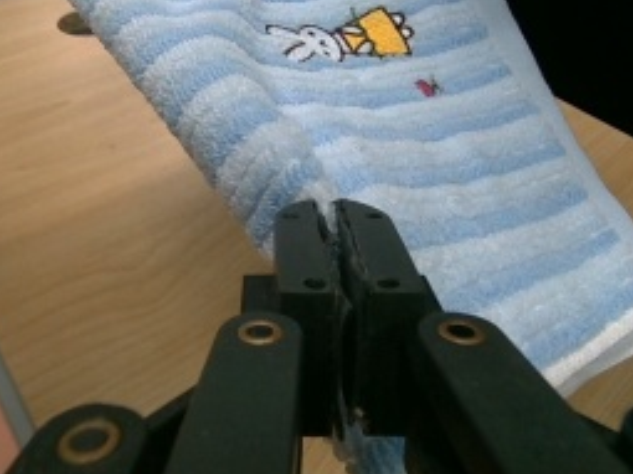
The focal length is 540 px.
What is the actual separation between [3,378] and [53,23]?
0.392 m

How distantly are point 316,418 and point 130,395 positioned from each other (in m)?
0.171

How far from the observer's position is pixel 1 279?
0.258 meters

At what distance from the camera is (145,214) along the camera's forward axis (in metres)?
0.299

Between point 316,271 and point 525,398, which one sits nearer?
point 525,398

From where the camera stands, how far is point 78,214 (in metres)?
0.293

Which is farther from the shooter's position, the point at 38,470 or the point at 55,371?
the point at 55,371

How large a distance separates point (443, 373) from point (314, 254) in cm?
3.2

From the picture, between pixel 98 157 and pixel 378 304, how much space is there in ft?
0.963

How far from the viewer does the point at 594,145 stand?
0.394 m

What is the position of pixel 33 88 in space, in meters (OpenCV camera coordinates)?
(-0.204, -0.107, 0.368)

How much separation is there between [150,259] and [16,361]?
0.261 ft

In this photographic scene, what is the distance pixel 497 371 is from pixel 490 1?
18.5cm

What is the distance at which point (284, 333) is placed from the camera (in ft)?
0.233

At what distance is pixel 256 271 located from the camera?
0.281 m

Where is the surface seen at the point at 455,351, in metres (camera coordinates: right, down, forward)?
(0.017, 0.014, 0.069)

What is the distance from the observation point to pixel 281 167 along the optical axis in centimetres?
12.4

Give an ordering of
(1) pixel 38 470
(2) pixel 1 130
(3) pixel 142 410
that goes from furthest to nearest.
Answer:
1. (2) pixel 1 130
2. (3) pixel 142 410
3. (1) pixel 38 470

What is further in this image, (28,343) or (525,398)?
(28,343)

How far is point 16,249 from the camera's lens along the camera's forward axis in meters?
0.272

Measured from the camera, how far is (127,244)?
28.4cm

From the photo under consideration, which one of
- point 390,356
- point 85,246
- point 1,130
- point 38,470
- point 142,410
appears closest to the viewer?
point 38,470

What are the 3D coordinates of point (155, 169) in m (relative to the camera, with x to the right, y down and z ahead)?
(-0.100, -0.041, 0.325)
